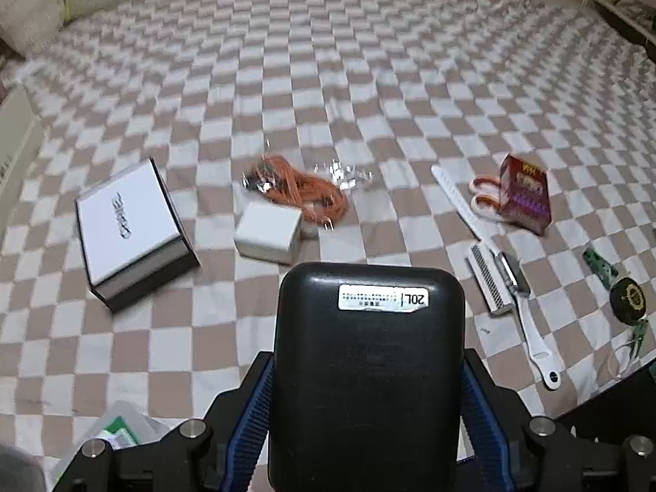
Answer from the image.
The breadth of the white charger is about 57 mm.
Comparing how far the red box and the checkered bed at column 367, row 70 are from the camera, the nearer is the red box.
The white charger is at a depth of 289 mm.
